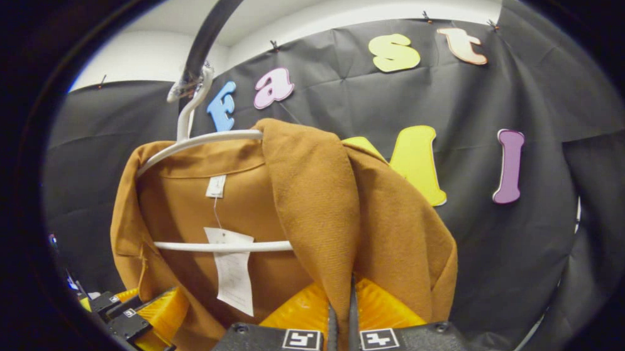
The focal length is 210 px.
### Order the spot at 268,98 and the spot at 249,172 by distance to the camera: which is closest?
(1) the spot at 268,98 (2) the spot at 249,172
2

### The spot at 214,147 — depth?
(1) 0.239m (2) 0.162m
2

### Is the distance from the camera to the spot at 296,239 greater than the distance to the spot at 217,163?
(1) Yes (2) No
2

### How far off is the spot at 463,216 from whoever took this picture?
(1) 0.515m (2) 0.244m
1

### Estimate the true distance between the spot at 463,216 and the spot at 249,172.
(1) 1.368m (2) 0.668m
2

